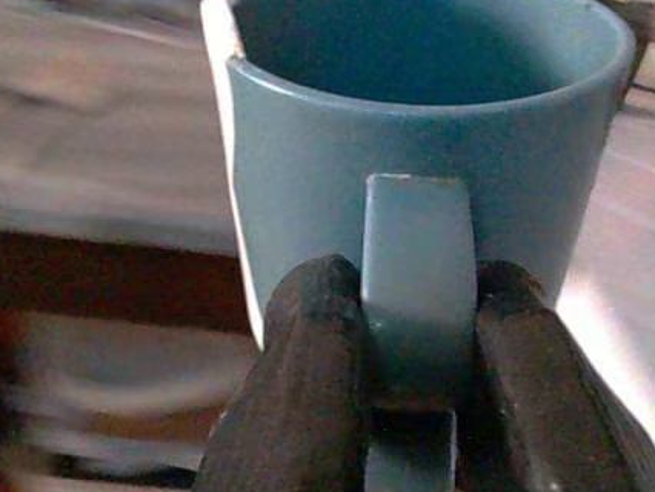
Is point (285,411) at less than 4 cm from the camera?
No.
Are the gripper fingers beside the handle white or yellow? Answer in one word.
Black
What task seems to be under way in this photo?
Gripping a mug by its handle
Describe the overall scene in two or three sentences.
Two dark gripper fingers are closed on either side of the handle of a blue-green mug, which fills much of the view. The background is blurry, with greyish and pale surfaces and a dark reddish-brown band on the left.
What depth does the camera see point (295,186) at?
In camera coordinates, point (295,186) has a depth of 10.4 cm.
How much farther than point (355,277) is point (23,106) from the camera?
Relative to the camera, point (23,106) is deeper than point (355,277) by 34.2 cm.
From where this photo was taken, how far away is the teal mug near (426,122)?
The teal mug near (426,122) lies at roughly 8.8 cm from the camera.
